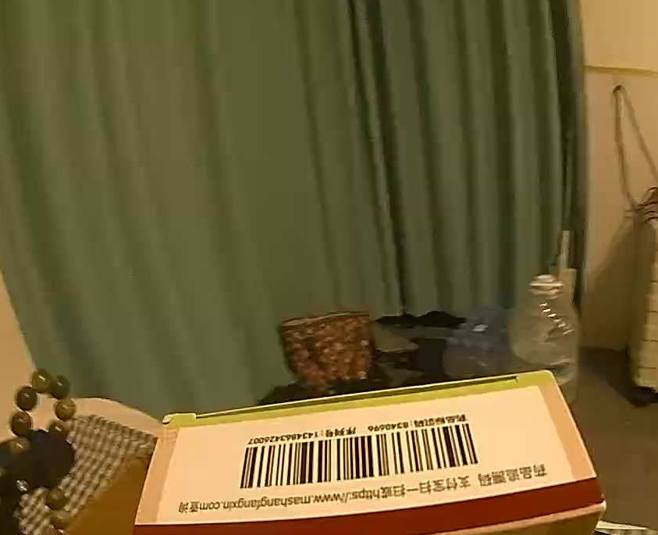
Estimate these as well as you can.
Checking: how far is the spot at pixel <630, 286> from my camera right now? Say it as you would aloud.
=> one hundred fifty-six centimetres
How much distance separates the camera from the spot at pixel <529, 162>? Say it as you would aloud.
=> one hundred sixty-eight centimetres
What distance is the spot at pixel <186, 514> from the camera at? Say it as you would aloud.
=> seven centimetres
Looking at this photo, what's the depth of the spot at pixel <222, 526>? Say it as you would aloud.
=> seven centimetres
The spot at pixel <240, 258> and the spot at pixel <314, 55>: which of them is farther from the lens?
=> the spot at pixel <314, 55>
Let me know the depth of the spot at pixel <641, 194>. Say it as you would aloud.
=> one hundred forty-five centimetres
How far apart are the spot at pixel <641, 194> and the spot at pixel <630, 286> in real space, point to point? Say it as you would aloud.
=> thirty-six centimetres
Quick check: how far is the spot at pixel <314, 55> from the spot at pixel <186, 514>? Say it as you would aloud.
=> one hundred seventy-seven centimetres
